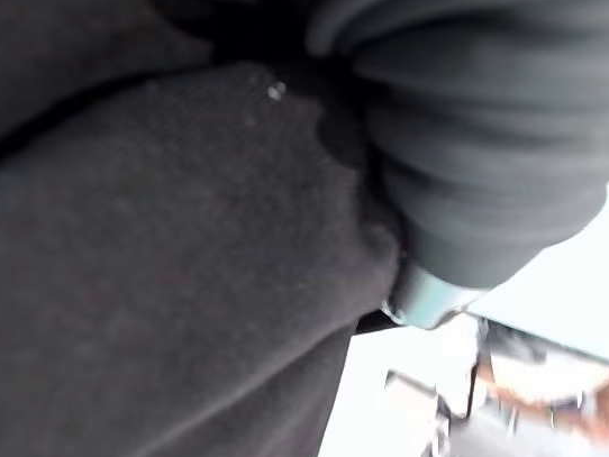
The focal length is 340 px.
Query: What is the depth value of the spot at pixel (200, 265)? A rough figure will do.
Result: roughly 61 millimetres
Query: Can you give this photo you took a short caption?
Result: A blurry close-up of dark fabric beside a ribbed grey-green object.
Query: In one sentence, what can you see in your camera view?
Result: Dark grey fabric and a ribbed, dark grey-green object fill most of the view, with a bright, washed-out background at the lower right.
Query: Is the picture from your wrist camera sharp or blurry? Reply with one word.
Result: Blurry
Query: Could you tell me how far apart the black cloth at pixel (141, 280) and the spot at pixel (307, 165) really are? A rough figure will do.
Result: roughly 37 millimetres
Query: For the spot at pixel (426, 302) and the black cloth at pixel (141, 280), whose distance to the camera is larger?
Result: the spot at pixel (426, 302)
